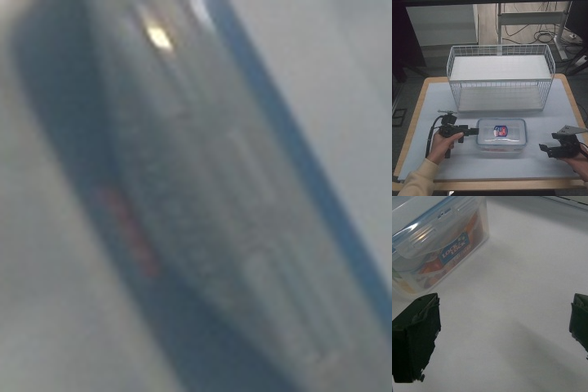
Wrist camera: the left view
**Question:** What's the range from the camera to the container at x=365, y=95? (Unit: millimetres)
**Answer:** The depth is 131 millimetres.

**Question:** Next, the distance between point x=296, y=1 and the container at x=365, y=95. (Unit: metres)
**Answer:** Just about 0.020 metres.

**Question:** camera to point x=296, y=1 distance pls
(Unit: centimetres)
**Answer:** Estimated at 12.7 centimetres.

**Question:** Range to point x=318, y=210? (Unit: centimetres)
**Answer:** That's 11.5 centimetres.

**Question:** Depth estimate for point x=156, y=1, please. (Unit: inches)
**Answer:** 4.5 inches.

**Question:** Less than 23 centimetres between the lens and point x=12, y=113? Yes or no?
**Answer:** yes

